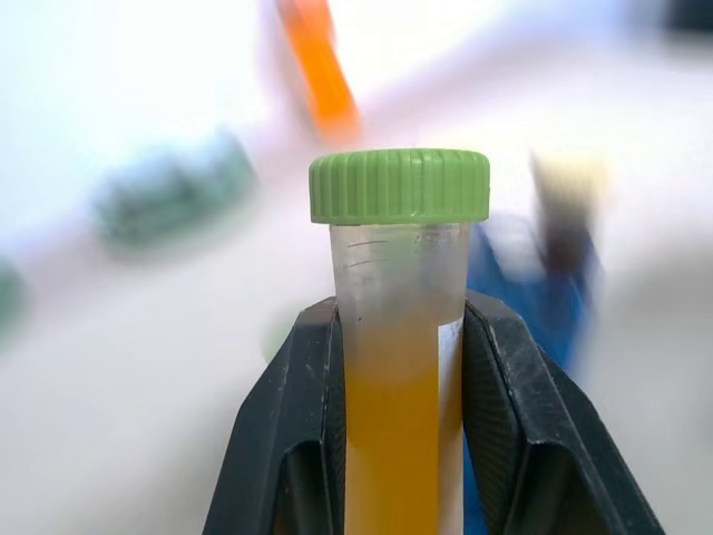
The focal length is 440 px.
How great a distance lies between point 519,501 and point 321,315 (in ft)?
0.150

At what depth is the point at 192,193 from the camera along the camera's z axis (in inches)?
18.98

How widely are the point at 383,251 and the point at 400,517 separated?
0.178 feet

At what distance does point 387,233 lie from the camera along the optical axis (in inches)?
2.96

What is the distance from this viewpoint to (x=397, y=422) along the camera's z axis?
0.082 meters

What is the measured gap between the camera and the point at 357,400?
85mm

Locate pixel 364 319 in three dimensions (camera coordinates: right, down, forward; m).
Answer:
(0.001, 0.009, 0.081)

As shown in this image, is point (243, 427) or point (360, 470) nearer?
point (243, 427)

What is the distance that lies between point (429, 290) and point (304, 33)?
1.845 feet

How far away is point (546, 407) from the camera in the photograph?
6.2cm

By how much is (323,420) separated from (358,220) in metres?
0.033

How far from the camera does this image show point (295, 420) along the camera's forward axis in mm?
61

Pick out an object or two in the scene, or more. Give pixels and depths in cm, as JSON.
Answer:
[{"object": "green-capped yellow tube", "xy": [400, 369], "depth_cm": 8.0}]

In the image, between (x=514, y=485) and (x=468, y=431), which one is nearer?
(x=514, y=485)

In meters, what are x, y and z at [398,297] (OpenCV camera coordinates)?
(0.007, 0.005, 0.078)

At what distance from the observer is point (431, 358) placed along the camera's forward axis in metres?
0.080

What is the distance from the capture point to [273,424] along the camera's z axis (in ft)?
0.202
